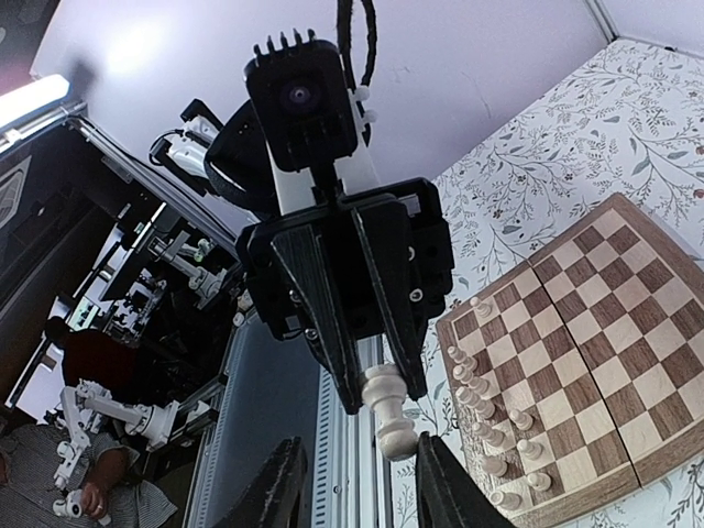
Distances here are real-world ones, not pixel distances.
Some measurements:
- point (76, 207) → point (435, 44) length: 374.3 cm
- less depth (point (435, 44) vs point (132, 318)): point (435, 44)
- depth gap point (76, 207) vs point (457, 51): 233.8 cm
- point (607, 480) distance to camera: 20.9 cm
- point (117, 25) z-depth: 58.1 cm
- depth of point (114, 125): 72.0 cm
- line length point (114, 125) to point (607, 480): 103.6 cm
